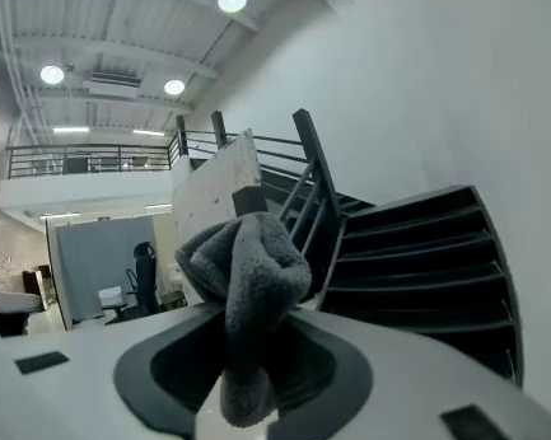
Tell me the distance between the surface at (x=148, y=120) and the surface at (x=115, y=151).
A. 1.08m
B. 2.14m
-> B
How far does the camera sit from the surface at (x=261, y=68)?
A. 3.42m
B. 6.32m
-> A
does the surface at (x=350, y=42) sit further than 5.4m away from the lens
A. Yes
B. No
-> B
